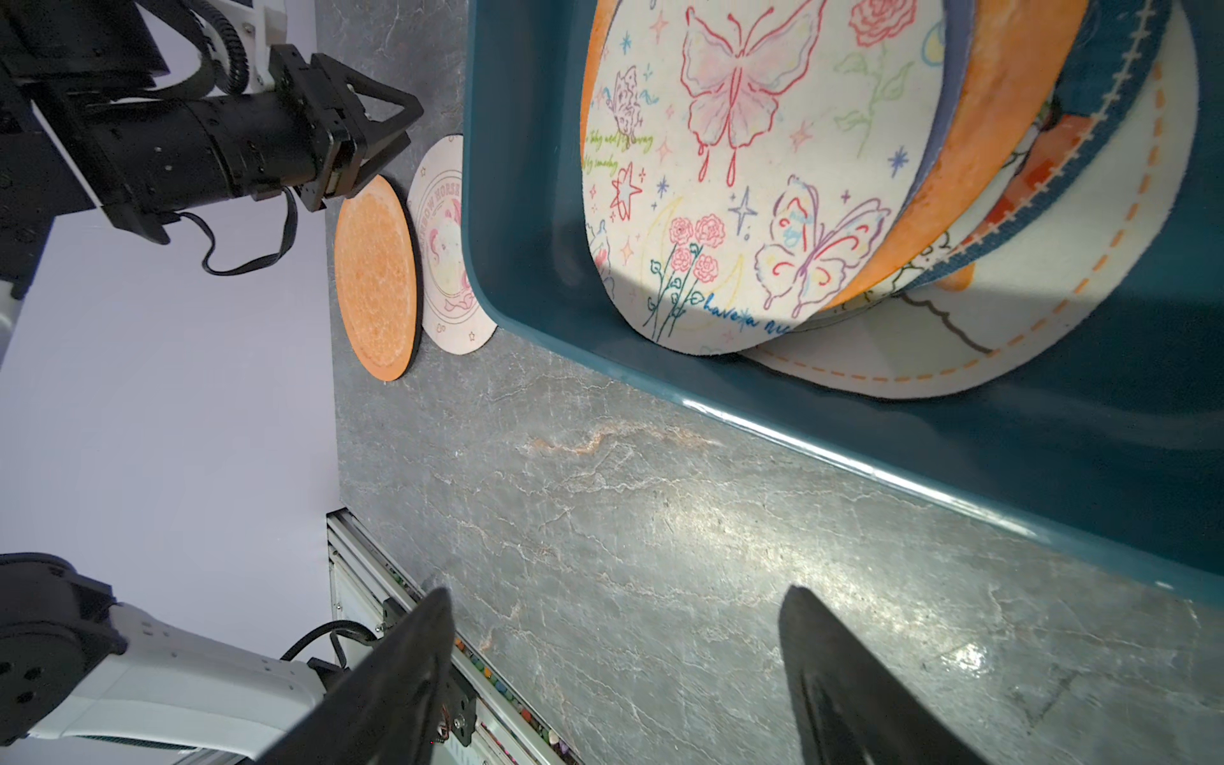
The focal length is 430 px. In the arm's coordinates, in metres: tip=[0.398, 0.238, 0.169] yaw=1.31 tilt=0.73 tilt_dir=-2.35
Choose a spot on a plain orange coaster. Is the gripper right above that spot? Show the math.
Plain orange coaster: pixel (980, 152)
Spot straight below the gripper: (802, 450)
Gap right in the picture ≈ 0.057 m
Gap up in the picture ≈ 0.115 m
Picture right, in the arm's axes = (cos(yaw), sin(yaw)) = (cos(1.31), sin(1.31)) = (0.258, 0.966)
Picture up, in the arm's axes = (-sin(yaw), cos(yaw)) = (-0.966, 0.258)
Move = gap right · picture right + gap up · picture up = 0.057 · (0.258, 0.966) + 0.115 · (-0.966, 0.258) = (-0.096, 0.085) m
Target = tip + move = (0.398, 0.238) + (-0.096, 0.085) = (0.302, 0.323) m
Distance to move = √((-0.096)² + 0.085²) = 0.128 m
Lined up (within 0.02 m)? 0.128 ≥ 0.02, so no
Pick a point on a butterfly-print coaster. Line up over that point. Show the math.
Butterfly-print coaster: pixel (748, 166)
Spot straight below the gripper: (802, 450)
Gap right in the picture ≈ -0.020 m
Gap up in the picture ≈ 0.123 m
Picture right, in the arm's axes = (cos(yaw), sin(yaw)) = (cos(1.31), sin(1.31)) = (0.258, 0.966)
Picture up, in the arm's axes = (-sin(yaw), cos(yaw)) = (-0.966, 0.258)
Move = gap right · picture right + gap up · picture up = -0.020 · (0.258, 0.966) + 0.123 · (-0.966, 0.258) = (-0.124, 0.012) m
Target = tip + move = (0.398, 0.238) + (-0.124, 0.012) = (0.274, 0.250) m
Distance to move = √((-0.124)² + 0.012²) = 0.125 m
Lined up to begin with (within 0.02 m)? 0.125 ≥ 0.02, so no
